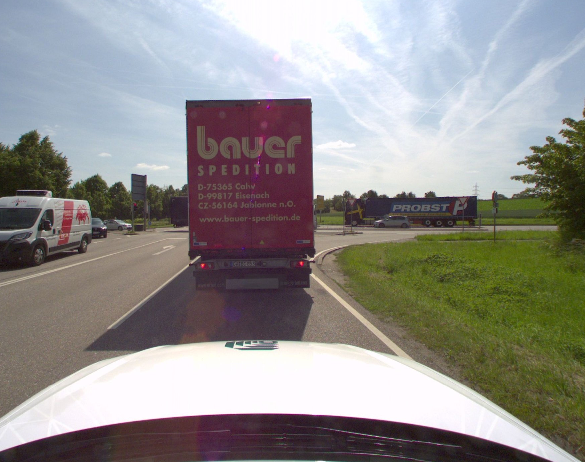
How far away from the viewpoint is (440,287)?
8.26 metres

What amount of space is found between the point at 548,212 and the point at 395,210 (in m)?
34.6

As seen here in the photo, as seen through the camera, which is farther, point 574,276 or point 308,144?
point 574,276

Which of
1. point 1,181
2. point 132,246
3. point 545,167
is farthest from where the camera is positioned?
point 1,181

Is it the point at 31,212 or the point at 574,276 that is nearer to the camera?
the point at 574,276

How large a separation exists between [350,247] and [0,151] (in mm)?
35723

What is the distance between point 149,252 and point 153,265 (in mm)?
4398

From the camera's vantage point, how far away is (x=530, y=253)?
13278 millimetres

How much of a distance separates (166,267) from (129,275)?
1.49 m

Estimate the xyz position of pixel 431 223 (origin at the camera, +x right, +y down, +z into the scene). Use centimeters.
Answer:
(1800, -113, 4621)

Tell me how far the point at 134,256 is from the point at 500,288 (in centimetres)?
1212

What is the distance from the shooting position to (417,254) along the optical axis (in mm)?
13157

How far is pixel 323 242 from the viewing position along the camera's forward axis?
20.1 metres

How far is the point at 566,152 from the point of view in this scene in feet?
40.9

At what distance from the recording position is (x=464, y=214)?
149 ft

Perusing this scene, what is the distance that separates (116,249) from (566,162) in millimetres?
18204

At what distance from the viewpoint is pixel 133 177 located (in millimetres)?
32915

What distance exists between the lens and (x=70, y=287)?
6699 mm

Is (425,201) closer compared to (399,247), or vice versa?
(399,247)

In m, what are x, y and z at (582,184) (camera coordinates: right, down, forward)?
(8.85, -1.46, 11.41)

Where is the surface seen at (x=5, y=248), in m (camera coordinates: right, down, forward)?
(-9.28, 0.59, 9.21)

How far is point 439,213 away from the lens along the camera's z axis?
151ft

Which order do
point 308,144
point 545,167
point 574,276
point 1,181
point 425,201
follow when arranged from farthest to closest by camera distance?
point 425,201
point 1,181
point 545,167
point 574,276
point 308,144
